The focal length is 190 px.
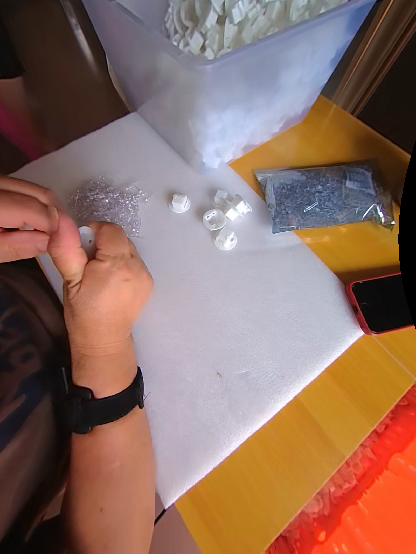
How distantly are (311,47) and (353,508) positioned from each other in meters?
0.997

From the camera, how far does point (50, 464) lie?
0.183 meters

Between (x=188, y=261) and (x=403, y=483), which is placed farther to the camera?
(x=403, y=483)

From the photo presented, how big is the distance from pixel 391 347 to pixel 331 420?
119 mm

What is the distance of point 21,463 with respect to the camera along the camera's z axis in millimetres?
145

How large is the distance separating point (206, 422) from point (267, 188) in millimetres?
323

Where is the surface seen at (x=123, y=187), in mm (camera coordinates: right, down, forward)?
(-133, -141, 296)

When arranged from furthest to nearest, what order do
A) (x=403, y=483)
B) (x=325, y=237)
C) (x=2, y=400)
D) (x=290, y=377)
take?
1. (x=403, y=483)
2. (x=325, y=237)
3. (x=290, y=377)
4. (x=2, y=400)

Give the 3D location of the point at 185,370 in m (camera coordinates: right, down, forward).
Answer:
(-0.027, 0.112, 0.225)

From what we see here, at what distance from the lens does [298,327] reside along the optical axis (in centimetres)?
23.8

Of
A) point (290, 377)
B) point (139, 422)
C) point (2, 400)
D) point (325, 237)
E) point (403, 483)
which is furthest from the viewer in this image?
point (403, 483)

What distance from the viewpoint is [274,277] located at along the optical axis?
0.840ft

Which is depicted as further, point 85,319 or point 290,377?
point 290,377

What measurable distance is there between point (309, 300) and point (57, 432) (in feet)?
1.061

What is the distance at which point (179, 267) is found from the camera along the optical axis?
0.262 metres

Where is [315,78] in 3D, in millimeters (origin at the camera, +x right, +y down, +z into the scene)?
(156, -289, 274)

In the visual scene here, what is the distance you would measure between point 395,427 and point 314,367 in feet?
2.404

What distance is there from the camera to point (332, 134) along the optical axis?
0.363 metres

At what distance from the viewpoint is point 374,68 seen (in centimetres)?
50.1

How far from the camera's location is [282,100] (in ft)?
0.885

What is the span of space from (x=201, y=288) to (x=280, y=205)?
0.166 m

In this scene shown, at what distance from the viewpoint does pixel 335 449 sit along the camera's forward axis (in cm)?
20.9

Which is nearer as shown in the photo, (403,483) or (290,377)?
(290,377)
